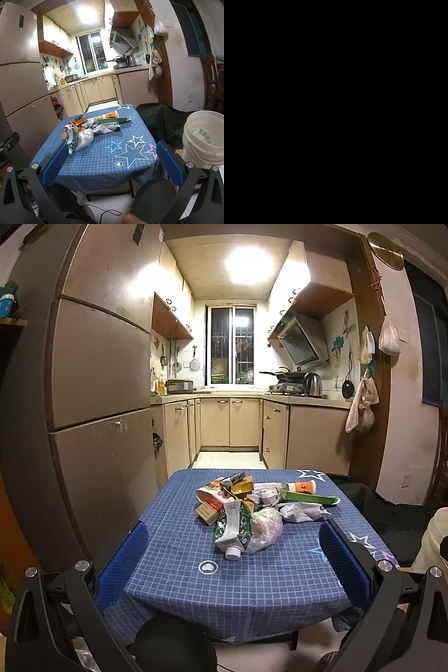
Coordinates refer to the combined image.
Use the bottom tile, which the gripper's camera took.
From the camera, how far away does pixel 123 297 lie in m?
0.553

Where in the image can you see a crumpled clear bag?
[265,529]

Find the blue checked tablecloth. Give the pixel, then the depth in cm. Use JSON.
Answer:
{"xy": [233, 583], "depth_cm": 30.5}

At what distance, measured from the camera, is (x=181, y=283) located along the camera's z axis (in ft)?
6.124

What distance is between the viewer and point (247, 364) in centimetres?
313.7

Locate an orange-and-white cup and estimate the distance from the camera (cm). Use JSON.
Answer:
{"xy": [302, 487], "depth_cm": 55.1}

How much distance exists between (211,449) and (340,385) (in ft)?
6.302

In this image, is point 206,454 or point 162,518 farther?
point 206,454

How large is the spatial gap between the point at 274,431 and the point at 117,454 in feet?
4.360

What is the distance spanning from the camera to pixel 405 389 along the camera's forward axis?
919mm

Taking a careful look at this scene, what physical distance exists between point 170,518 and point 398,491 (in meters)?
1.492

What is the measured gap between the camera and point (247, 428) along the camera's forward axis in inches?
111.74

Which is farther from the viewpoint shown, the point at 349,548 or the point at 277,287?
the point at 277,287

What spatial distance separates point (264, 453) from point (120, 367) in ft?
6.262

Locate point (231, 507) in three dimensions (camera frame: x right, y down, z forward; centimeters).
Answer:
(1.5, 12.7, 44.1)

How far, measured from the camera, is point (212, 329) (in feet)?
9.721

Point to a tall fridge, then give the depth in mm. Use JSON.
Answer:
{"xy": [95, 389], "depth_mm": 521}

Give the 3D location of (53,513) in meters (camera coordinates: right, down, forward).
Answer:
(-0.455, 0.167, 0.407)

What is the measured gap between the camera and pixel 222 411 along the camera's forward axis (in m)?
2.805

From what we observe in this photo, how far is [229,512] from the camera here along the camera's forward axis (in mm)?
438

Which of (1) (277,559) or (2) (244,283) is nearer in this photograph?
(1) (277,559)
